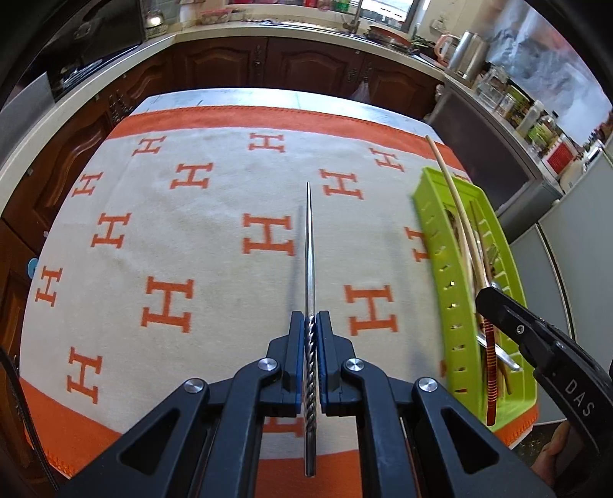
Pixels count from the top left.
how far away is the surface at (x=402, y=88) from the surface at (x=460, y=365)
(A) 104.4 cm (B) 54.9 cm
(A) 104.4 cm
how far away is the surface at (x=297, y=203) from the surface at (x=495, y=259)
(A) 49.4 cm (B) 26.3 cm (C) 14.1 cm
(B) 26.3 cm
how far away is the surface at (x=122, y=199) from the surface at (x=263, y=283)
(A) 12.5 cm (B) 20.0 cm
(B) 20.0 cm
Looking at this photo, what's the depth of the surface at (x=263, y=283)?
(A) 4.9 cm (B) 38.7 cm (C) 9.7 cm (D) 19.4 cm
(D) 19.4 cm
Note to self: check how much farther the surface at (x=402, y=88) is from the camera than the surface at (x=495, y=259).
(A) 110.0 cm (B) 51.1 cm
(B) 51.1 cm
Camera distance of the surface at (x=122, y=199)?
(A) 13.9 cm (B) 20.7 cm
(B) 20.7 cm
